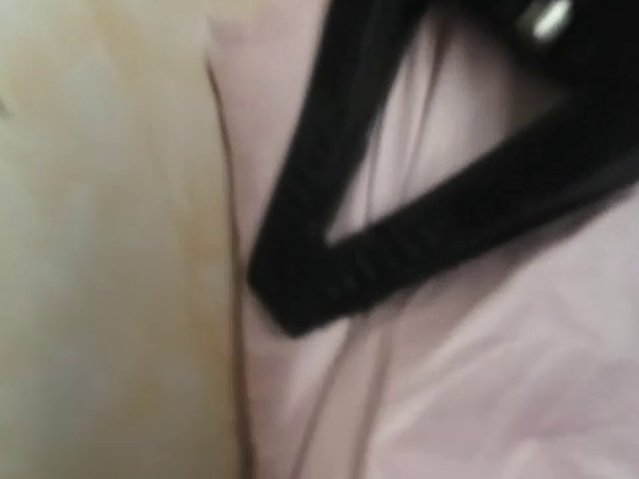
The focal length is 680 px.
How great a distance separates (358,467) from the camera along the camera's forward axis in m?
0.117

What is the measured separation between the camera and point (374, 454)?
0.118 metres

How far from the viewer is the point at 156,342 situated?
12.4 centimetres

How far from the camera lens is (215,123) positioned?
0.135 metres

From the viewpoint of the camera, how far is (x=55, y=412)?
0.112m

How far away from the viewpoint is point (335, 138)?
108mm

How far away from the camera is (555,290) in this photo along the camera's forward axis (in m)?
0.129

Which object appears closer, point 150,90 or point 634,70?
point 634,70

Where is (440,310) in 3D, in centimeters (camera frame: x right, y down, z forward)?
(2.3, 1.3, 12.7)

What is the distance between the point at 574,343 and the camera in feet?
0.442

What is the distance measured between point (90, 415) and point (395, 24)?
0.085 meters

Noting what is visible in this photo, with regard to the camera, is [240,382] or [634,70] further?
[240,382]

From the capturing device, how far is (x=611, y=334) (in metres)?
0.137

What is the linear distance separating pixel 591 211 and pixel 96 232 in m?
0.091

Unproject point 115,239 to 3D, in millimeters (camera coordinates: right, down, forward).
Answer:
(-37, 0, 121)

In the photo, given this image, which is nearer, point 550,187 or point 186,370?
point 550,187

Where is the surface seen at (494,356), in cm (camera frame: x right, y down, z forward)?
(3.4, 2.3, 12.9)

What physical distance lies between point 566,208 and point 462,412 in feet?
0.176

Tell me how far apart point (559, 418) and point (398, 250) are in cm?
6.6

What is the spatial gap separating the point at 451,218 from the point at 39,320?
71mm

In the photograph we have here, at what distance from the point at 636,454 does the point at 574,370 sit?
0.033 metres
